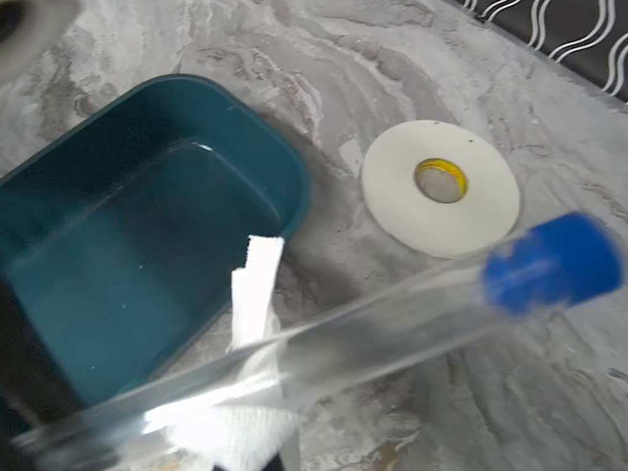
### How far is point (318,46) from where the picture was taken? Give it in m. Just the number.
0.429

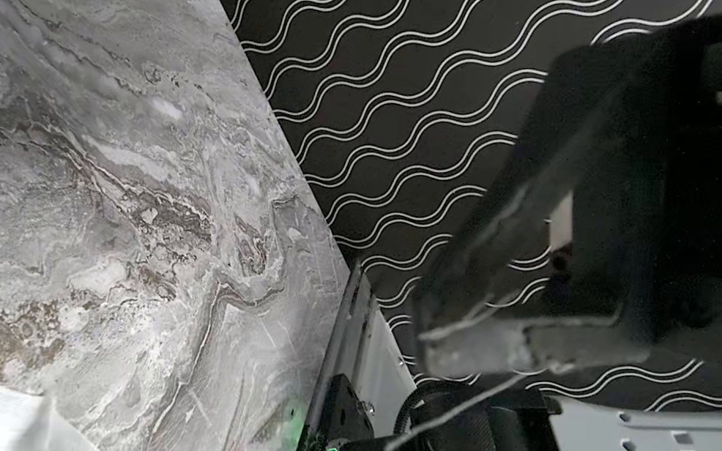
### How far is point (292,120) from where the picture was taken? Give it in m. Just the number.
0.592

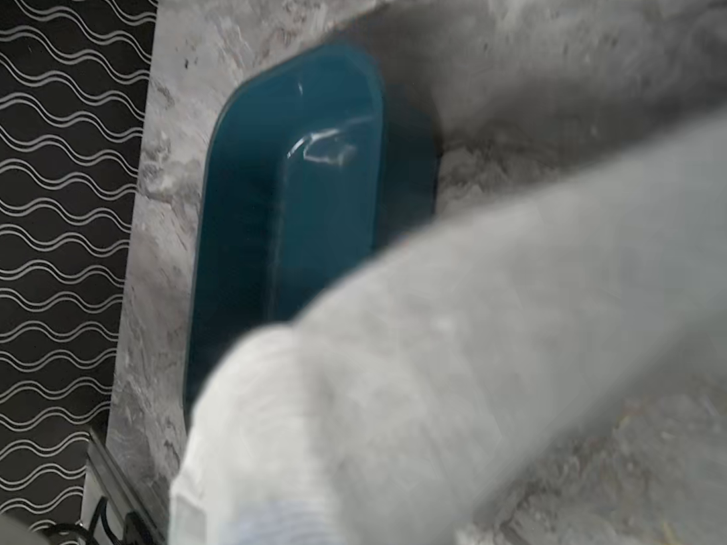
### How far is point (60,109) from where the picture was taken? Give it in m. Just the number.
0.558

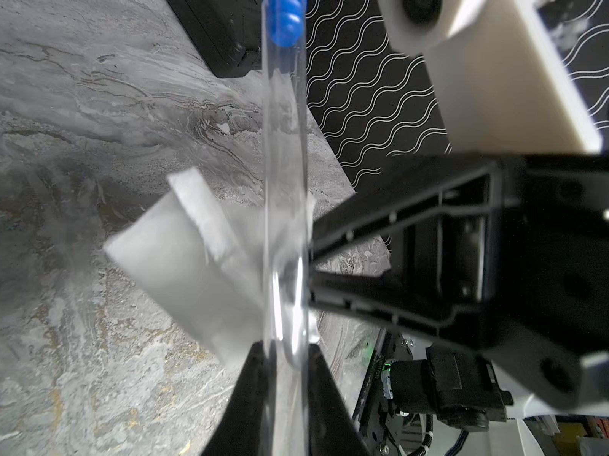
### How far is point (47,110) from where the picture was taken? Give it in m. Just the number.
0.194

